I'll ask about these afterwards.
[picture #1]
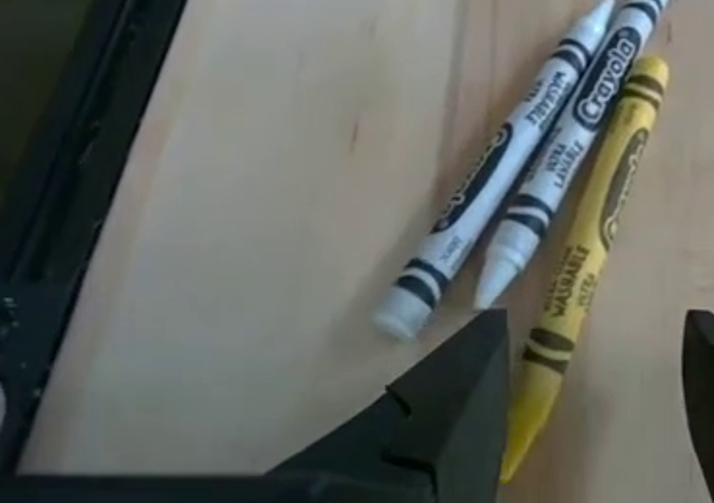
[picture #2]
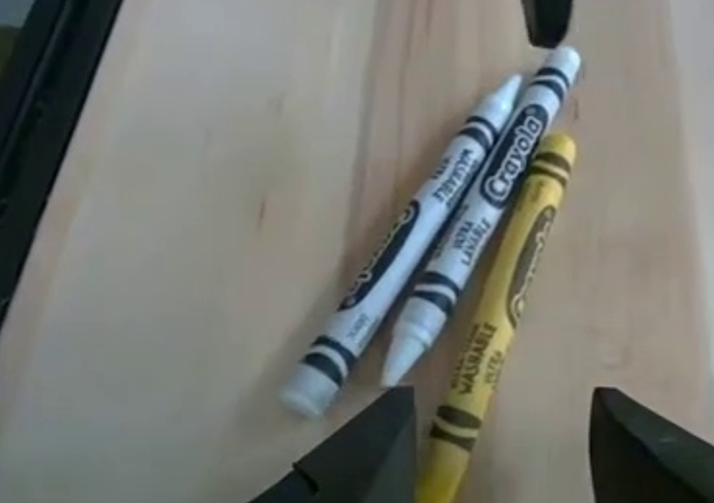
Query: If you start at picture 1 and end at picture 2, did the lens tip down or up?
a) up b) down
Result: a
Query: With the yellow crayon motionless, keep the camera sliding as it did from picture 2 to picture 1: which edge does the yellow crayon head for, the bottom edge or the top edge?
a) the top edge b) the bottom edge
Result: a
